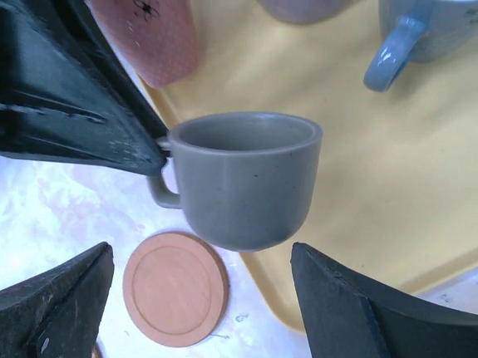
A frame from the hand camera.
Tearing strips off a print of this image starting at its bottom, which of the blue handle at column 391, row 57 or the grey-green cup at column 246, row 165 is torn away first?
the grey-green cup
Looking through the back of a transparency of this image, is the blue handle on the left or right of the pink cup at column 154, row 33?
left
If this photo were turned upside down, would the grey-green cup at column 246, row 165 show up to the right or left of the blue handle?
right
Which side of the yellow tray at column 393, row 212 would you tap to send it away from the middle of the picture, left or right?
left
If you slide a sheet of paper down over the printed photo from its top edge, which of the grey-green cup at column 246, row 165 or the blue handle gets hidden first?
the blue handle
